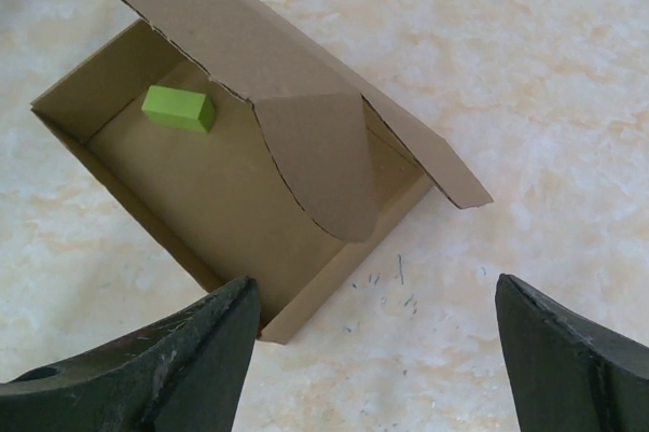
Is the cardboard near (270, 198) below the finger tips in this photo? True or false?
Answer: false
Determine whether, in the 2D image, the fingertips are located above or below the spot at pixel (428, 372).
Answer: above
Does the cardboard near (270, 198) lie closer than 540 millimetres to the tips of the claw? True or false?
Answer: true
